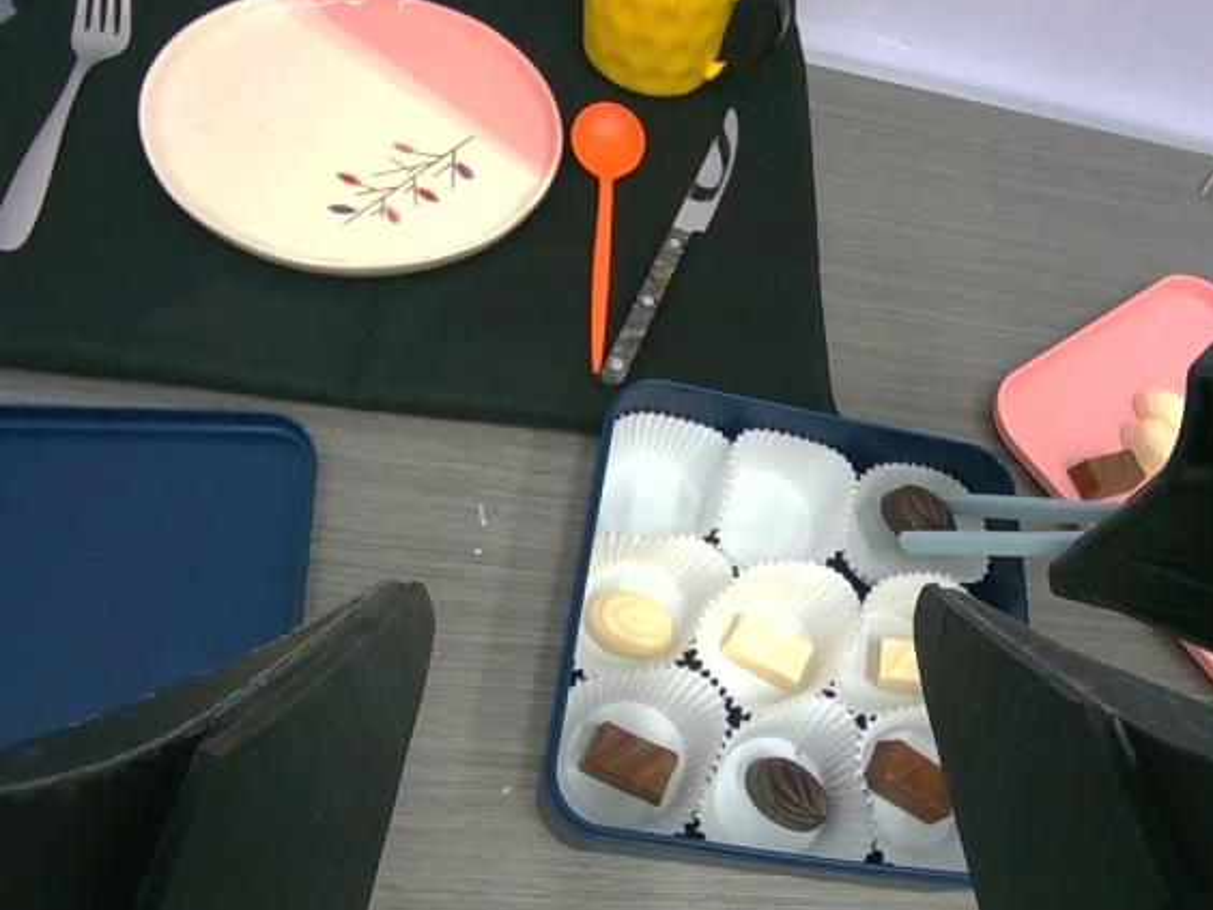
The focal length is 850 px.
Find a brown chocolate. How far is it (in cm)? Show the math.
Position in the image: (906, 777)
Endpoints: (899, 806), (925, 758)
Apparent size = sqrt((925 - 899)^2 + (806 - 758)^2) = 55 px
Physical size: about 2.2 cm
Distance = focal length * physical size / apparent size = 850 * 2.2 / 55 = 34.0 cm
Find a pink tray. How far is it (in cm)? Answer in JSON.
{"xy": [1063, 409], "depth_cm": 46.9}
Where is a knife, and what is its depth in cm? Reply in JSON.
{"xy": [695, 216], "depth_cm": 46.9}
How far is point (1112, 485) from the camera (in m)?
0.436
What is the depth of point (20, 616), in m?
0.314
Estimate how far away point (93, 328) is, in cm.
36.4
